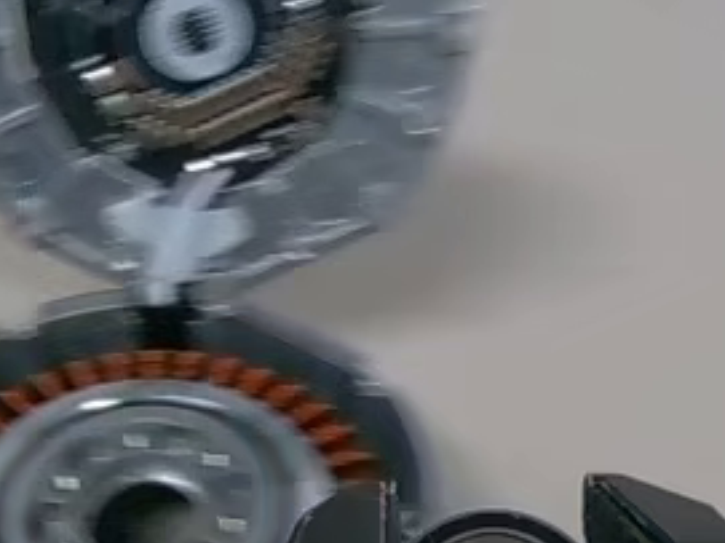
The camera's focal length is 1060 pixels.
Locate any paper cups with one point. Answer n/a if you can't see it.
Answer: n/a
